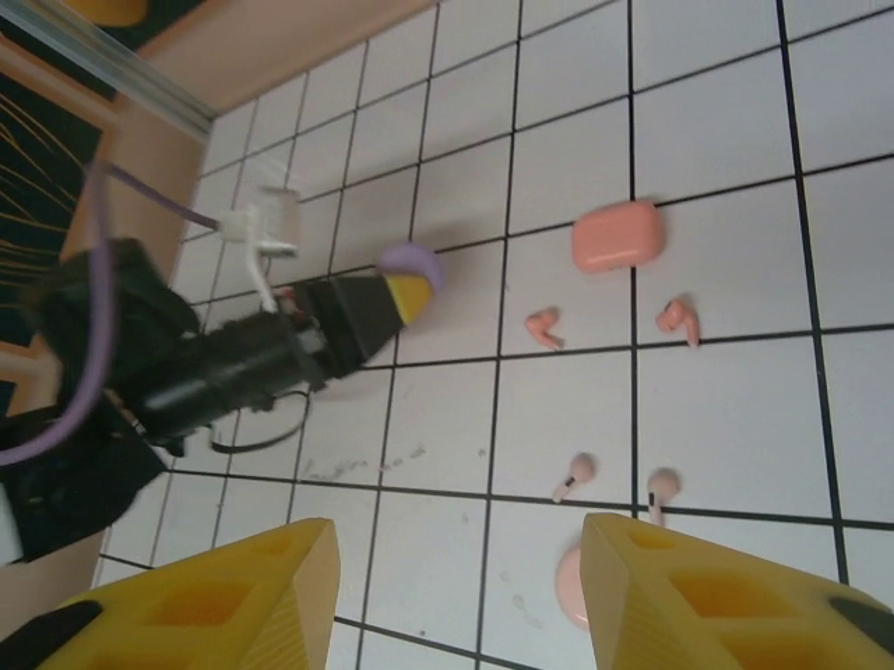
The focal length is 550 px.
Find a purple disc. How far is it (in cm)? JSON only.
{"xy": [405, 258], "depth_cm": 38.5}
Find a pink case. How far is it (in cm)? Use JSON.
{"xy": [622, 236], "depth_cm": 36.1}
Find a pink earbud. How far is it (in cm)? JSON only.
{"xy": [678, 313], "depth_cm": 33.6}
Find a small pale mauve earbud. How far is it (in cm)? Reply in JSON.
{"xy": [581, 471], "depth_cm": 34.7}
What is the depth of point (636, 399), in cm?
34.6
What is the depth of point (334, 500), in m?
0.459
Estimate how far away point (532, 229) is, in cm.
42.8
